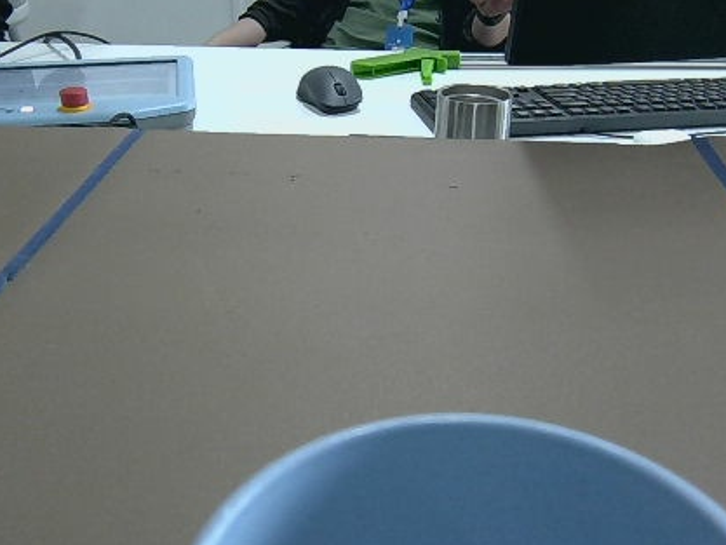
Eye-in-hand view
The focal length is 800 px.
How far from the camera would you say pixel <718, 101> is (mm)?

~958 mm

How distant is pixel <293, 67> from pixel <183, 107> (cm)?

~30.3 cm

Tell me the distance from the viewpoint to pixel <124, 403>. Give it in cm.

~30.8 cm

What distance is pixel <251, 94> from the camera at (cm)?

~100.8 cm

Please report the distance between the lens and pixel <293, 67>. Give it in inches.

~44.7 in

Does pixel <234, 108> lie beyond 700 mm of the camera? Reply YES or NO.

YES

